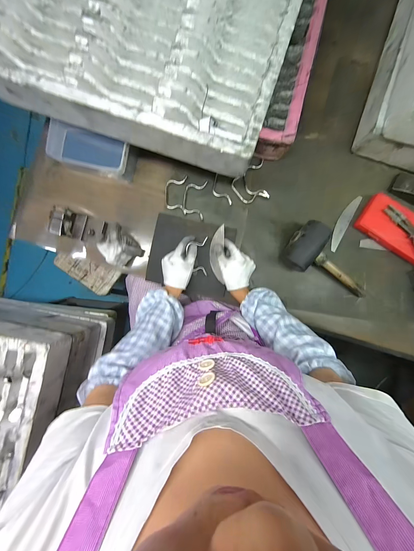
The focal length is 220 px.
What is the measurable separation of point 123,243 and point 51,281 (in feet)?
3.734

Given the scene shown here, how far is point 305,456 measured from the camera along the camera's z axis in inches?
7.29

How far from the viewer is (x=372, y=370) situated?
1.338m

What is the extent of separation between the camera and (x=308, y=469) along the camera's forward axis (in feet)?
0.583

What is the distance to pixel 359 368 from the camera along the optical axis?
1.358m

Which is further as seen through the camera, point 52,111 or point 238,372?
point 52,111

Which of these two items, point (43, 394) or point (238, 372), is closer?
point (238, 372)

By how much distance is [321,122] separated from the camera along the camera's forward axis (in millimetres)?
577

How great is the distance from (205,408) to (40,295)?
1.500m

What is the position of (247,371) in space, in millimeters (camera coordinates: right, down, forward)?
(47, 111, 250)

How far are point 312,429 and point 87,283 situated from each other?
974 mm

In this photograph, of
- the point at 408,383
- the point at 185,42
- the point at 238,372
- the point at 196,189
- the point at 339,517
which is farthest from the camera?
the point at 408,383

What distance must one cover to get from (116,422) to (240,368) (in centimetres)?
14.5

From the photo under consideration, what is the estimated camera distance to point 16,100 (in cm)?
43.3

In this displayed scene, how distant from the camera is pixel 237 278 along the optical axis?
50.9 cm

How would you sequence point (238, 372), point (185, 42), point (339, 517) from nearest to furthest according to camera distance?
point (339, 517)
point (238, 372)
point (185, 42)

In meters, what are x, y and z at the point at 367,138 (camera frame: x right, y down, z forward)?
(0.372, -0.318, 0.505)

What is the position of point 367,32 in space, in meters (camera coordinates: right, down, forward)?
(0.446, -0.674, 0.602)

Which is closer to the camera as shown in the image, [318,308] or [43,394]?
[43,394]

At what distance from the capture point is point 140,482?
0.182m

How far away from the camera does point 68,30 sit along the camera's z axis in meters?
0.424

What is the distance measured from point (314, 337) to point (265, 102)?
444 millimetres

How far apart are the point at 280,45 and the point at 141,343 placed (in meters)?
0.612
